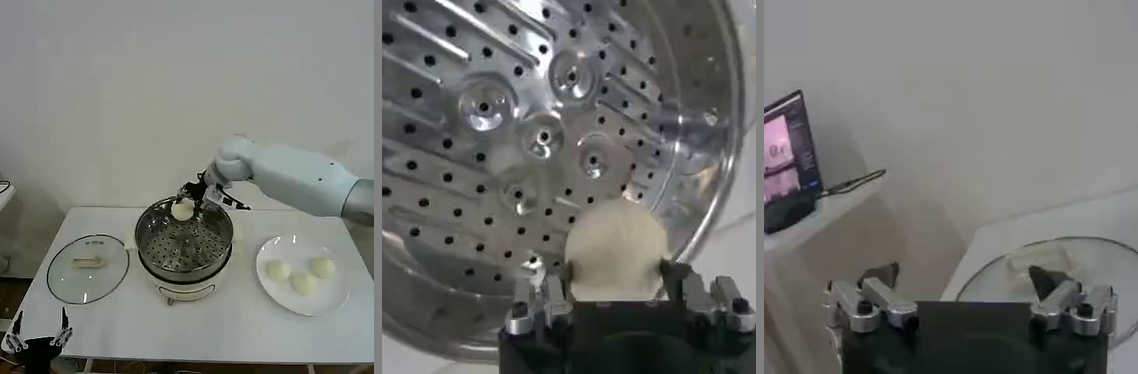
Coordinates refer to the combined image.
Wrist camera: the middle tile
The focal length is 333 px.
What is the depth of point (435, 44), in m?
0.206
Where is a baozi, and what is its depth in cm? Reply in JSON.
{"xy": [616, 252], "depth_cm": 20.0}
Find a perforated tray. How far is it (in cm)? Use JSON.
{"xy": [479, 152], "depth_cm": 24.1}
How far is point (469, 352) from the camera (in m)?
0.206
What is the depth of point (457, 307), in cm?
24.2
